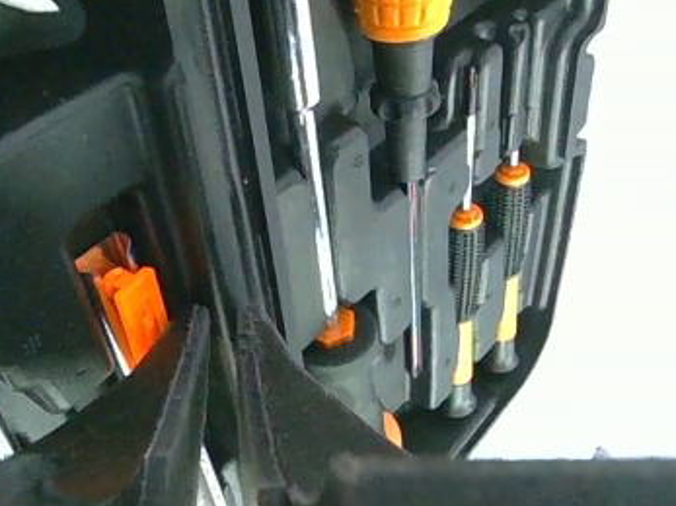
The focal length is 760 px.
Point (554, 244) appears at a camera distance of 28 cm.
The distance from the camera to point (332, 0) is 16 cm.
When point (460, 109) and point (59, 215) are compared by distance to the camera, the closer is point (59, 215).
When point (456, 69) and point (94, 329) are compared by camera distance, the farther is point (456, 69).
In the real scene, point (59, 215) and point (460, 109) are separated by 13 cm, point to point.
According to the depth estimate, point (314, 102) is 15 cm from the camera.
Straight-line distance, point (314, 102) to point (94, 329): 6 cm.
